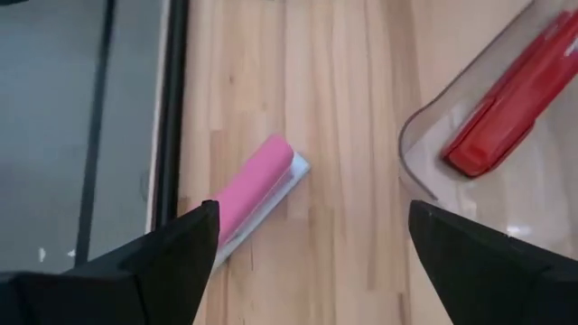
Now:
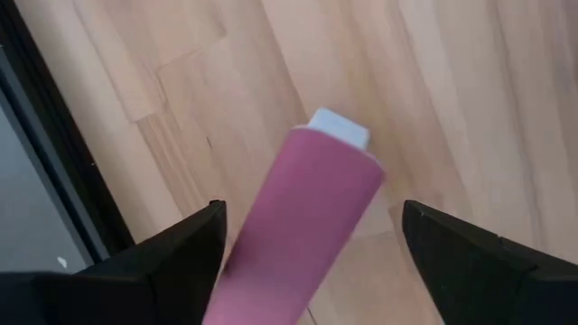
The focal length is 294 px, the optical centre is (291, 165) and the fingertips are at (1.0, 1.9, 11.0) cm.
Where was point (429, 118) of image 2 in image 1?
[336, 160]
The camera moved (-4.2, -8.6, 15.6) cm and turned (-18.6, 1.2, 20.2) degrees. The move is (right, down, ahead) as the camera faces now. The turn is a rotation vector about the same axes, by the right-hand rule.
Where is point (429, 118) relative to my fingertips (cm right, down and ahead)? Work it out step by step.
Same point in image 1: (336, 160)
Lens distortion: small
Corrected for the turn = (336, 160) rotated by (18.6, -1.2, -20.2) degrees = (310, 47)
Disparity in x = 310 - 429 = -119 px
Pixels from centre = 310 - 291 = 19 px
Depth = (focal length × move right - pixels from centre × move ahead) / disparity = (294 × (-4.2) - 19 × 15.6) / (-119) = (-1234.8 - 296.4) / (-119) = -1531.2 / (-119) = 12.9 cm
Right of the camera = (x - centre x) × depth / focal length = (429 - 291) × 12.9 / 294 = 6.1 cm
Down from the camera = (y - centre y) × depth / focal length = (118 - 165) × 12.9 / 294 = -2.1 cm
Offset = (right, down, depth) - fingertips = (6.1, -2.1, 12.9) - (1.0, 1.9, 11.0) = (5.1, -4.0, 1.9) cm
Would the fingertips close on that exact spot? no
